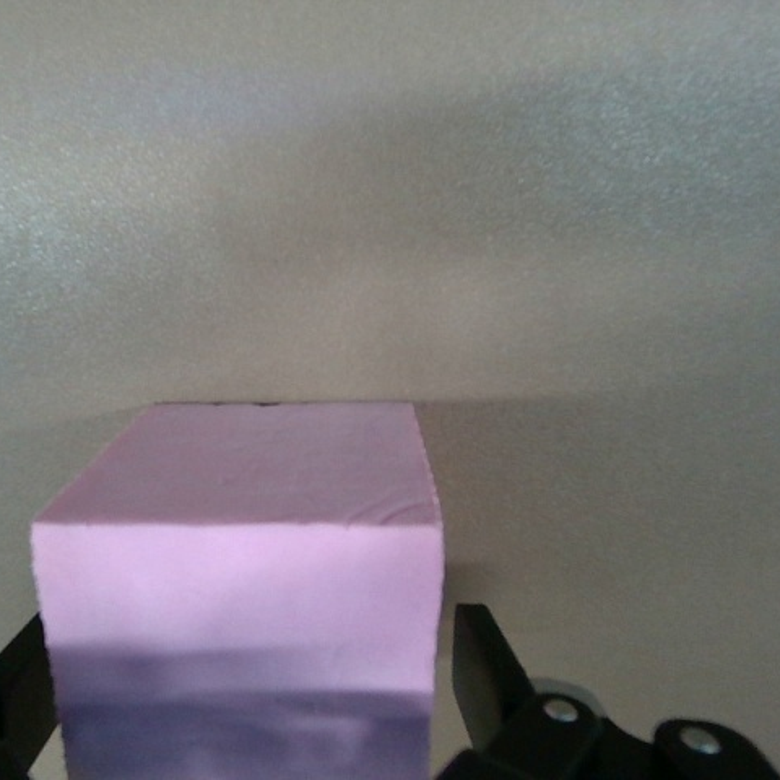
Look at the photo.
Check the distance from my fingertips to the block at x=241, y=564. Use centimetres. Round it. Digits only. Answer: 8
